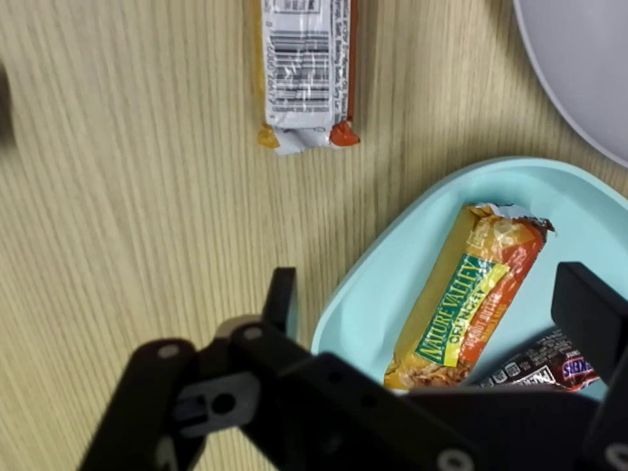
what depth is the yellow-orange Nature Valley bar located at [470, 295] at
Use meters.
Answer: Around 0.238 m.
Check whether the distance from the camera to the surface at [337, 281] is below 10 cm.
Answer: No.
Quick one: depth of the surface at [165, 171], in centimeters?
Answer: Around 23.8 cm.
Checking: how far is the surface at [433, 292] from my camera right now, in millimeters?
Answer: Around 251 mm.
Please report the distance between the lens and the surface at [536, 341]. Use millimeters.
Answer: Around 279 mm.
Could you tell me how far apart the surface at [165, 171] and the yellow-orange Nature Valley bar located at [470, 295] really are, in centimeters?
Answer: Around 16.4 cm.
